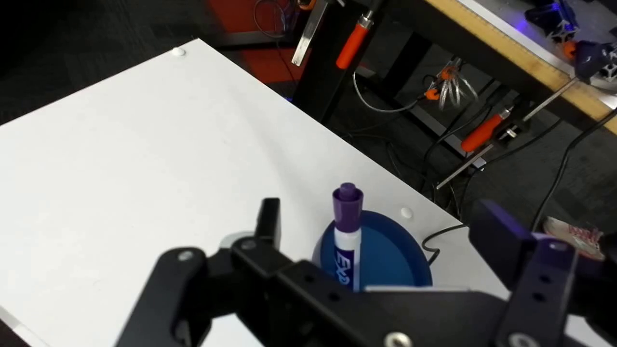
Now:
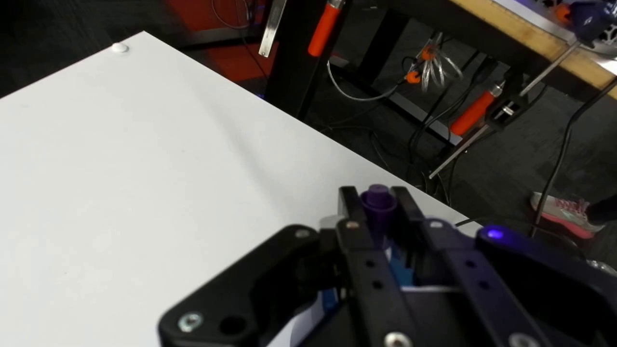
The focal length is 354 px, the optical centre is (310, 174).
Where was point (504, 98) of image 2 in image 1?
[509, 121]
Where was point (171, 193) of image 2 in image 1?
[214, 175]
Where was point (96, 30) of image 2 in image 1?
[141, 25]
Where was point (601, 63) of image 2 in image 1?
[600, 98]
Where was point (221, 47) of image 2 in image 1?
[253, 50]
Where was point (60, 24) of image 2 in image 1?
[110, 18]
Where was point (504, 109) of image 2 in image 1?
[508, 131]
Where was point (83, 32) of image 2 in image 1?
[130, 26]
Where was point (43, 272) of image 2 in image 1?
[116, 224]
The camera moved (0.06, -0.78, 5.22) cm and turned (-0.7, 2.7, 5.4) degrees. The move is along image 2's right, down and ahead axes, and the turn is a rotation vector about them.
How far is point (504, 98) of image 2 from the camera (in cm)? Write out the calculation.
Match in image 1: (509, 121)
Lens distortion: small
Corrected for the turn = (509, 121) rotated by (0.7, -2.7, -5.4) degrees = (482, 101)
Disparity in x = 482 - 504 = -22 px
Pixels from centre = 482 - 310 = 172 px
Depth = (focal length * move right - pixels from centre * move ahead) / disparity = (354 * 0.06 - 172 * 5.22) / (-22) = (21.24 - 897.84) / (-22) = -876.6 / (-22) = 39.8 cm
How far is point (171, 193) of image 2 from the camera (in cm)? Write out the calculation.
Match in image 1: (214, 175)
Lens distortion: small
Corrected for the turn = (214, 175) rotated by (0.7, -2.7, -5.4) degrees = (196, 181)
Disparity in x = 196 - 171 = 25 px
Pixels from centre = 196 - 310 = -114 px
Depth = (focal length * move right - pixels from centre * move ahead) / disparity = (354 * 0.06 - (-114) * 5.22) / 25 = (21.24 - (-595.08)) / 25 = 616.32 / 25 = 24.7 cm
